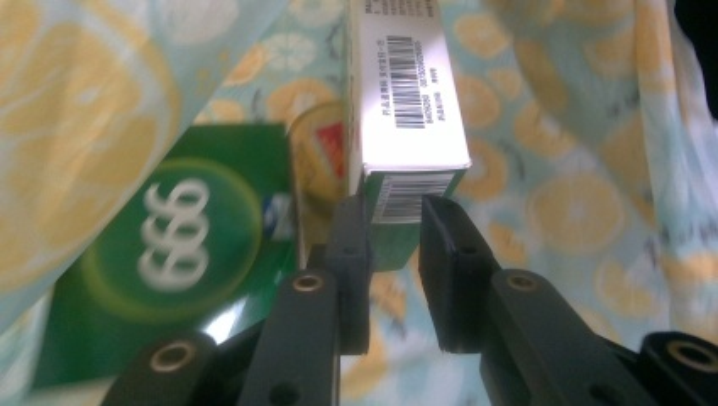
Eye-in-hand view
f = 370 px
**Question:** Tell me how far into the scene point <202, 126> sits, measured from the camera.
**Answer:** approximately 132 millimeters

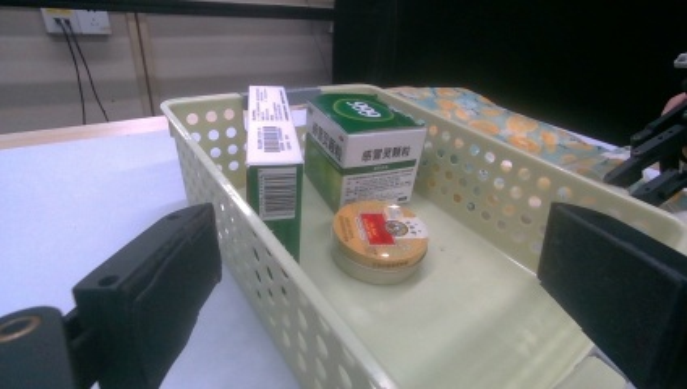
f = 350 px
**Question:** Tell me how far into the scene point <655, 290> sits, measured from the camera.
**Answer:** approximately 63 millimeters

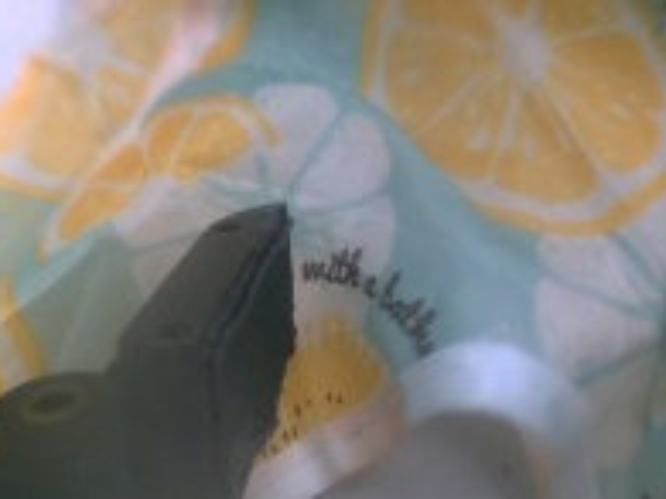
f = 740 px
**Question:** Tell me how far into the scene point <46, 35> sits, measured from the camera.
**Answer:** approximately 167 millimeters

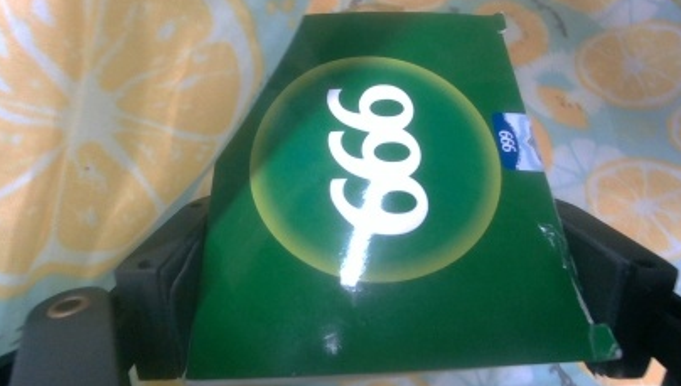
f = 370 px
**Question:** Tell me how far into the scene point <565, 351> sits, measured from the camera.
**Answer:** approximately 61 millimeters

